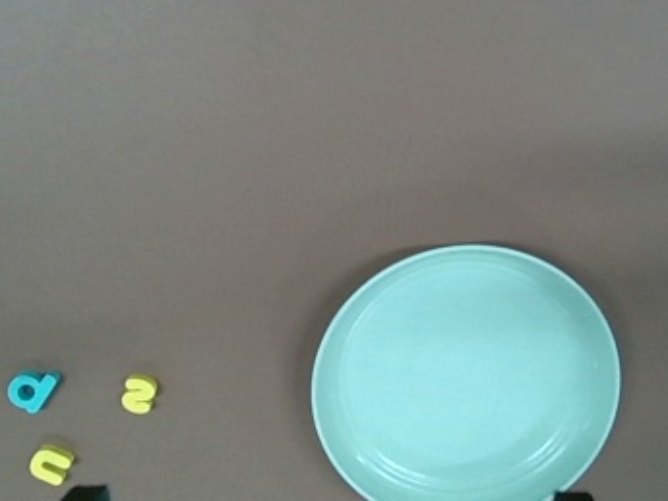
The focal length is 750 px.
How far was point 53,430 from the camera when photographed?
1.704 ft

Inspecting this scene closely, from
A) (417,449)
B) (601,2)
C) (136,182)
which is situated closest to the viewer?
(601,2)

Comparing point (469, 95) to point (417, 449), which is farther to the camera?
point (417, 449)

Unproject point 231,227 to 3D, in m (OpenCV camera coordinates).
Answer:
(-0.064, -0.015, 0.477)

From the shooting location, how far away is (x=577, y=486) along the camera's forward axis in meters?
0.518

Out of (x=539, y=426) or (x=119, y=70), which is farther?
(x=539, y=426)

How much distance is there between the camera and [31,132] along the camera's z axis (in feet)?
1.526

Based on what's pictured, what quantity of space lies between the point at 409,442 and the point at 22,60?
342mm

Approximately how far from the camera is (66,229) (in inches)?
18.93

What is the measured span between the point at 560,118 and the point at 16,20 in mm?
329

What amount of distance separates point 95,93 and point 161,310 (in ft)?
0.463

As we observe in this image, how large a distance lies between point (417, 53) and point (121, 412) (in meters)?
0.306

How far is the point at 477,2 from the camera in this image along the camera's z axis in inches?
17.09

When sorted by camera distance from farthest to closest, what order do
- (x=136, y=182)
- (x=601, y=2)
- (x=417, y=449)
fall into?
(x=417, y=449) → (x=136, y=182) → (x=601, y=2)

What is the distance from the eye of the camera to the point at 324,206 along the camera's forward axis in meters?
0.471

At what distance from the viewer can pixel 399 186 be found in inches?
18.33

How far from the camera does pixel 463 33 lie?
439 millimetres

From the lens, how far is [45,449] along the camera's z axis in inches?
20.49

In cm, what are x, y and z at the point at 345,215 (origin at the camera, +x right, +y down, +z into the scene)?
(0.8, -2.2, 47.2)

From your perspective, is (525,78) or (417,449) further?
(417,449)

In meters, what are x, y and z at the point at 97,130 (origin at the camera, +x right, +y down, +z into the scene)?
(-0.143, -0.073, 0.463)

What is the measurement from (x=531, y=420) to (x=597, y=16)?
26.5cm

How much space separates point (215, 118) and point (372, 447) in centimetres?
23.8
